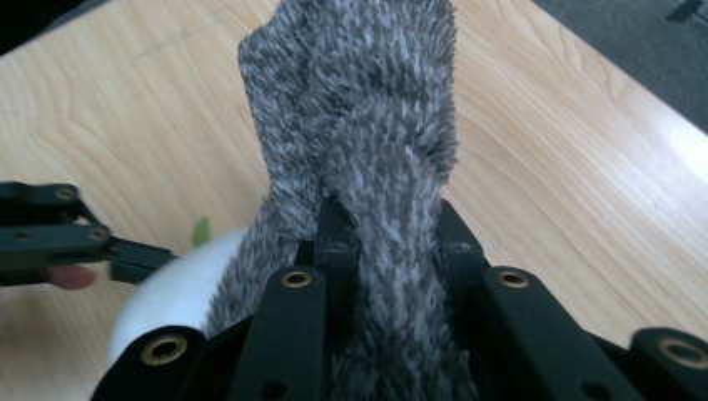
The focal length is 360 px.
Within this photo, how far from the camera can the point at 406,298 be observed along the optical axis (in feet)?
0.23

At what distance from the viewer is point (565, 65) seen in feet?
0.92

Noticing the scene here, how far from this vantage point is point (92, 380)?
212mm

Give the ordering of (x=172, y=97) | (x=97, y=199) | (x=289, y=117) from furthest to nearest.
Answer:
(x=172, y=97) > (x=97, y=199) > (x=289, y=117)

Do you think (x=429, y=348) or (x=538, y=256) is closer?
(x=429, y=348)

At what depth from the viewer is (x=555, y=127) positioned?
26.2 centimetres

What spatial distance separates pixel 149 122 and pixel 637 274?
349mm

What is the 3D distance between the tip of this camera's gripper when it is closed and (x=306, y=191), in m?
0.03

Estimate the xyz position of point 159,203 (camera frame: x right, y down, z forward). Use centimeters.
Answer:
(-13.3, 0.2, 24.9)

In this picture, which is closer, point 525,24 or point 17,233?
point 17,233

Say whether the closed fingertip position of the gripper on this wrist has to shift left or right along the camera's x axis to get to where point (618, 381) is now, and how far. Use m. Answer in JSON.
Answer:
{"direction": "right", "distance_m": 0.026}

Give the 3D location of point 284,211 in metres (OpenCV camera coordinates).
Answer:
(-0.022, 0.004, 0.116)

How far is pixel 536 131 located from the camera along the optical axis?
26.1 centimetres

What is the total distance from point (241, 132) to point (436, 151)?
20.8 centimetres

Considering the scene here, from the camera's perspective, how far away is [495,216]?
24.0 cm

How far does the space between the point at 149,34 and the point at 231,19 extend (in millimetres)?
69

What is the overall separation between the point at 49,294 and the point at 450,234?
26.8 centimetres

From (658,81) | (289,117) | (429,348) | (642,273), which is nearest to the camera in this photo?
(429,348)

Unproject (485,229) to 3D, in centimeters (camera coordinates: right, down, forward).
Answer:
(8.6, 1.9, 23.7)

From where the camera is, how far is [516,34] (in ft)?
0.96

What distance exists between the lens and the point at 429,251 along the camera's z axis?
7.7cm

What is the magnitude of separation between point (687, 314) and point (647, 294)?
2.3 centimetres

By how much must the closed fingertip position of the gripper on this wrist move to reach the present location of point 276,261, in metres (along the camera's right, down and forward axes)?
(-0.033, 0.013, 0.002)

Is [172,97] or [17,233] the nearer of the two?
[17,233]

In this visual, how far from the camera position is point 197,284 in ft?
0.44

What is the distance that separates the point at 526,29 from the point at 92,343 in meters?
0.38

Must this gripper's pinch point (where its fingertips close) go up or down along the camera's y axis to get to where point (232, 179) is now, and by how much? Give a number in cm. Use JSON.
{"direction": "up", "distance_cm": 2.1}
